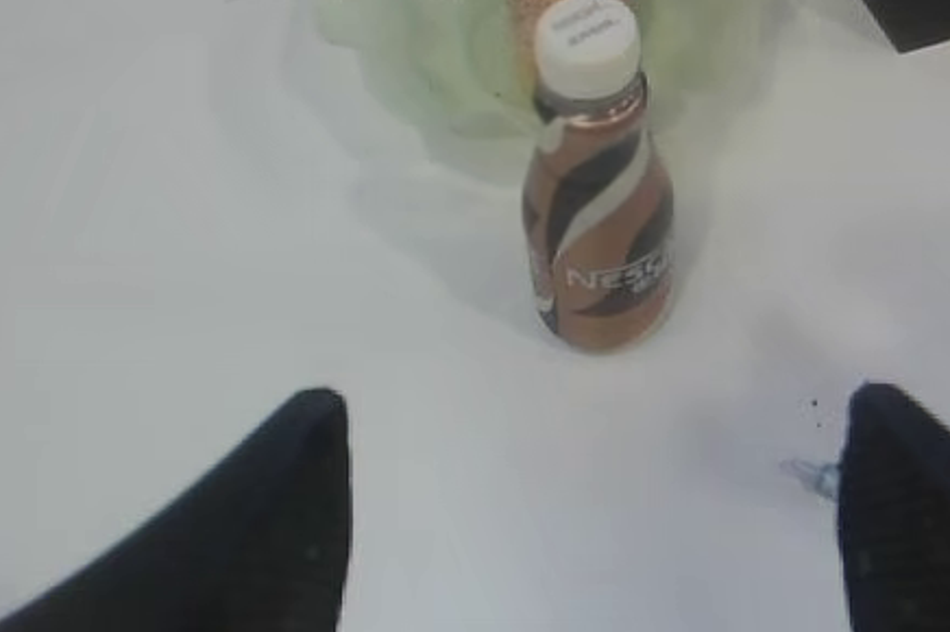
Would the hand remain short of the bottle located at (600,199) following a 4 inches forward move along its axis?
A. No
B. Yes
B.
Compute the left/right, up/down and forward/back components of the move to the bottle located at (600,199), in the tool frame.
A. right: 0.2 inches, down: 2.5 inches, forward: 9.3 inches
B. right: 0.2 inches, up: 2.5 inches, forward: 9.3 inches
A.
